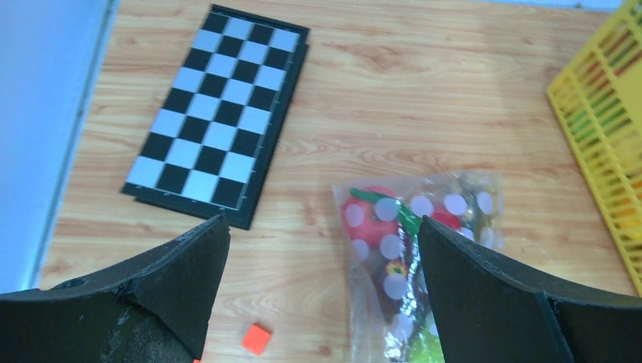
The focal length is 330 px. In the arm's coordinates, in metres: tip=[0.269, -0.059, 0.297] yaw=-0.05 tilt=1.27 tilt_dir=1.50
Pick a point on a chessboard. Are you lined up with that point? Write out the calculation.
Chessboard: pixel (197, 175)
Going straight down, the gripper lands at: (310, 281)
Gap right in the image ≈ -0.145 m
Gap up in the image ≈ 0.121 m
Image right, in the arm's axes = (cos(yaw), sin(yaw)) = (cos(-0.05), sin(-0.05)) = (0.999, -0.050)
Image up, in the arm's axes = (-sin(yaw), cos(yaw)) = (0.050, 0.999)
Move = gap right × image right + gap up × image up = -0.145 × (0.999, -0.050) + 0.121 × (0.050, 0.999) = (-0.139, 0.128) m
Goal = tip + move = (0.269, -0.059) + (-0.139, 0.128) = (0.130, 0.069) m
Distance to move = √((-0.139)² + 0.128²) = 0.189 m
Lined up (within 0.02 m)? 0.189 ≥ 0.02, so no
